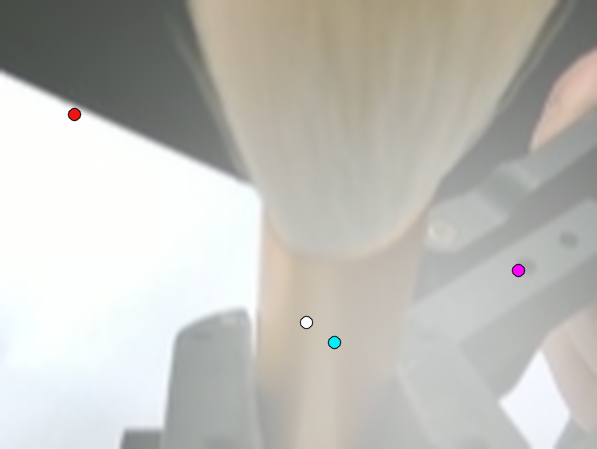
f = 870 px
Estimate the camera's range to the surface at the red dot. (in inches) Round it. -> 20 in.
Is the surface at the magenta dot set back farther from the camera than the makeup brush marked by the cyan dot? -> Yes.
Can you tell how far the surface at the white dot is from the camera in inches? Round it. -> 3 in.
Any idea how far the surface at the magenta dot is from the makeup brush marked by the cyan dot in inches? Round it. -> 3 in.
